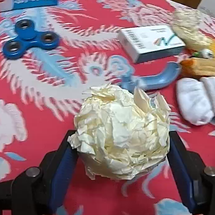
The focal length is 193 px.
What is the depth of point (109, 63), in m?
0.234
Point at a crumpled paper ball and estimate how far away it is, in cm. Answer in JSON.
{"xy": [122, 131], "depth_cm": 9.2}
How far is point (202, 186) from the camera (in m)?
0.069
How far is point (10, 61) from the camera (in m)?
0.190
